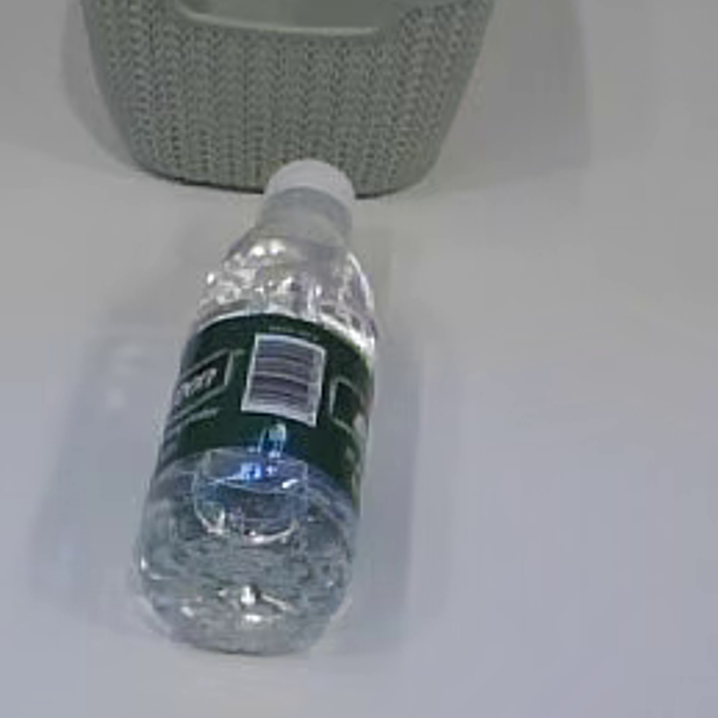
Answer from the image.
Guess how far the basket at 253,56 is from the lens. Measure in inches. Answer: Maybe 18.1 inches.
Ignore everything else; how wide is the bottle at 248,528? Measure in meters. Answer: Probably around 0.056 meters.
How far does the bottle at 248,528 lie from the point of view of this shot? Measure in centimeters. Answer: Roughly 35.6 centimeters from the viewpoint.
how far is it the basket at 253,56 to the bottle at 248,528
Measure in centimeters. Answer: That's roughly 19.1 centimeters.
